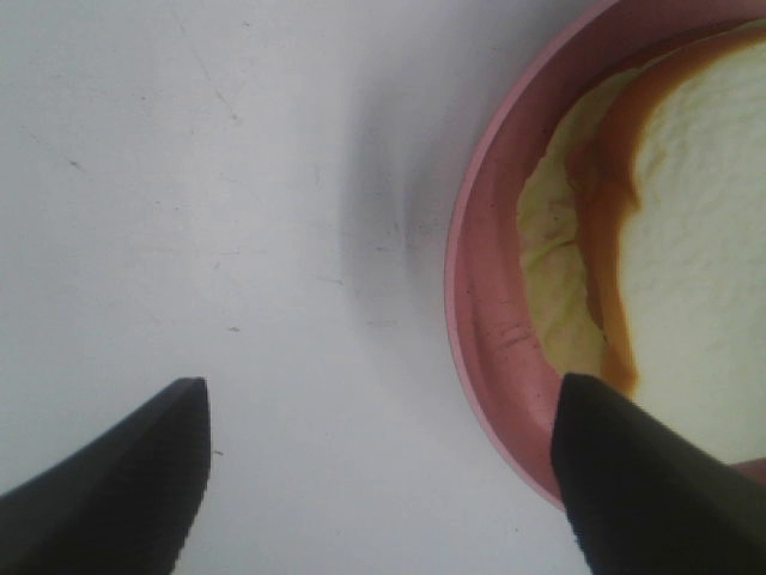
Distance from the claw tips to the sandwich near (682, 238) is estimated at 4.2 inches.
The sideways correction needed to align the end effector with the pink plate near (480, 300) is 1.5 inches right.
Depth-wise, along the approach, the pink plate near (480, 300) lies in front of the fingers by 3.9 inches.
